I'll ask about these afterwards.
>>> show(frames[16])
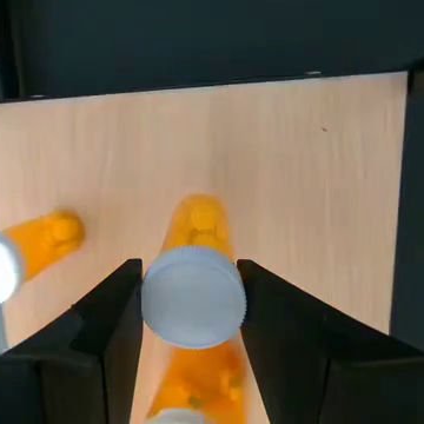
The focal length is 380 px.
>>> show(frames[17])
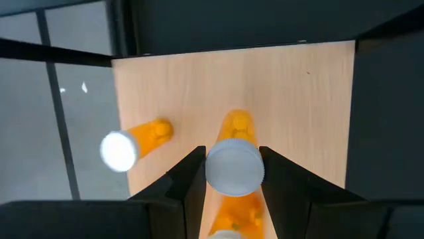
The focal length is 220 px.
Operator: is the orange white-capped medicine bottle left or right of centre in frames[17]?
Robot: Left
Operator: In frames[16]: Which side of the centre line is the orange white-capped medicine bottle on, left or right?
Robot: Left
